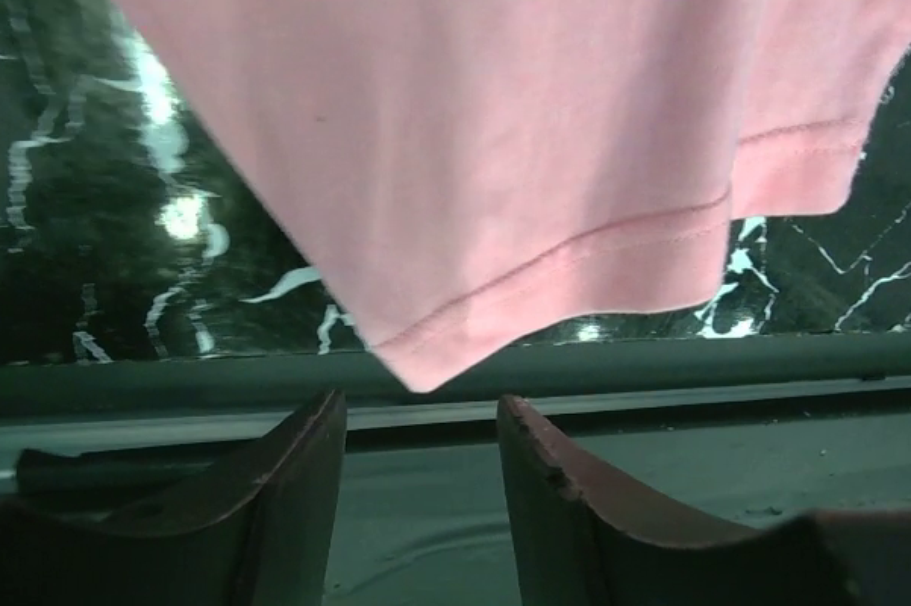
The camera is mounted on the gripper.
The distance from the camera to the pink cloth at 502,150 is 5.8 inches.
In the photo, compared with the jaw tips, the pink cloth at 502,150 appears higher.
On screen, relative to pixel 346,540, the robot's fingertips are higher.
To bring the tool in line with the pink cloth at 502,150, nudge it right.
